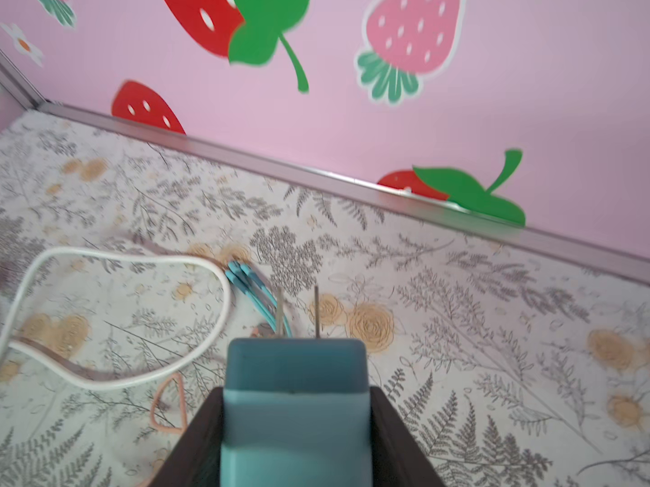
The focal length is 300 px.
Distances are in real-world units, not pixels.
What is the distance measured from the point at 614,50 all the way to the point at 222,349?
33.6 cm

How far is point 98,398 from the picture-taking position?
25.1cm

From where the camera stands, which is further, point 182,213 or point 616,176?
point 182,213

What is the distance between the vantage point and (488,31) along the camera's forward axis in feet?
0.69

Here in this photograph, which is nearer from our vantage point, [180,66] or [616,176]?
[616,176]

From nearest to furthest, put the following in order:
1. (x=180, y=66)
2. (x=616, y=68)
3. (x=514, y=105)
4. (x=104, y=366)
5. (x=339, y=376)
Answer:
(x=339, y=376), (x=616, y=68), (x=514, y=105), (x=104, y=366), (x=180, y=66)

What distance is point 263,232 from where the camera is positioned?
1.054 ft

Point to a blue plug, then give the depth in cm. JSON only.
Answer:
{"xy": [294, 368], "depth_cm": 8.4}

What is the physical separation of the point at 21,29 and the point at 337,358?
0.61 metres

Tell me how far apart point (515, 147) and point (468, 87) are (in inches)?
2.58

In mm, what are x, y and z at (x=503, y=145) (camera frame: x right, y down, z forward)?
(148, -78, 267)

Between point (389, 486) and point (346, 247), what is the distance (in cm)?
23.7

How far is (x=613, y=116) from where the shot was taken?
0.733ft

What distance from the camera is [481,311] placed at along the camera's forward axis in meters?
0.27

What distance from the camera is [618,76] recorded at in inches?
8.07

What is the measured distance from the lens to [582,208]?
28.7 centimetres

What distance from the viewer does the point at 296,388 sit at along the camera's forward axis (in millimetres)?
82

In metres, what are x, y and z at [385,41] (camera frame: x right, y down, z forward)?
(0.045, -0.147, 0.236)
